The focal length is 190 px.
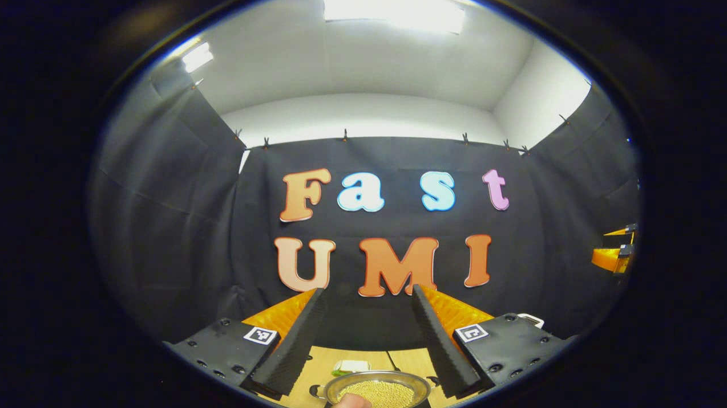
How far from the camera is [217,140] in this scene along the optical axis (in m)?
0.753

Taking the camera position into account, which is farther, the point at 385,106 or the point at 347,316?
the point at 385,106

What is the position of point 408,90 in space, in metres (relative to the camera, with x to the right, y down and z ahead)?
(0.821, -2.362, 2.629)

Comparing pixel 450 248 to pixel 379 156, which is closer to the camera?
pixel 450 248

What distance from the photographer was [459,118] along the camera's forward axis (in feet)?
8.349

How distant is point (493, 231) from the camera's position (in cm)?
72.5

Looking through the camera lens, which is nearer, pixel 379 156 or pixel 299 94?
pixel 379 156

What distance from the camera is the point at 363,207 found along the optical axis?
2.822 ft

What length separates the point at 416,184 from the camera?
2.948 feet

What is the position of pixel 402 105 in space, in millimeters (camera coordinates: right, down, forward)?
(667, -1939, 2653)

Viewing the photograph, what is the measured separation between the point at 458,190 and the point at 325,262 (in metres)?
0.774

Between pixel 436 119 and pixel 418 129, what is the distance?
48.4 centimetres

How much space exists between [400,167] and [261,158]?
0.961m

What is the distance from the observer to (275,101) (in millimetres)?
2873

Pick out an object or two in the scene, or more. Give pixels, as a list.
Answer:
- white dish (351, 366)
- white ceiling (363, 67)

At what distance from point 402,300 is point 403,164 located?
792mm

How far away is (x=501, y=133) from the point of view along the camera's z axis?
7.916 ft

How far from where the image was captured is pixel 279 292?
2.259ft
